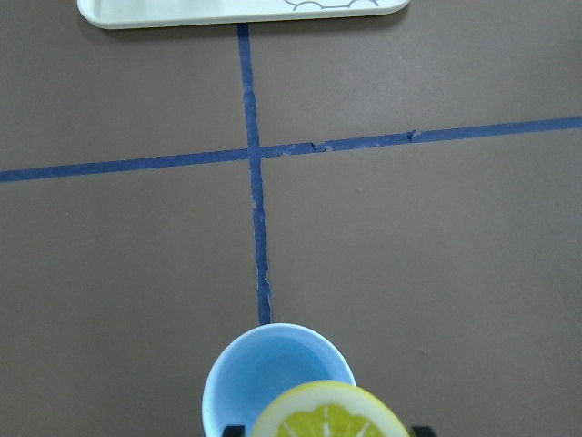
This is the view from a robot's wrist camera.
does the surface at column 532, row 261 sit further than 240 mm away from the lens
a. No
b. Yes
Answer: b.
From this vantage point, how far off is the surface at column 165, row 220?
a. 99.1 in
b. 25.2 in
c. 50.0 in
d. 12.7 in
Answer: d.
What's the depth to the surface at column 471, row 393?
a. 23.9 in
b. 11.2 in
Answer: b.
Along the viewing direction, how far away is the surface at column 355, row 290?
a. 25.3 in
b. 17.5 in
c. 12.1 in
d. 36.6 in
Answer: c.
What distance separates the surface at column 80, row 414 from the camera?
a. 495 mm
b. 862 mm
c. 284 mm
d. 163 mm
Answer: c.
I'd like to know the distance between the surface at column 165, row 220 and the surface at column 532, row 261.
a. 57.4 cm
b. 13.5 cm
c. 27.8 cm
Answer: c.
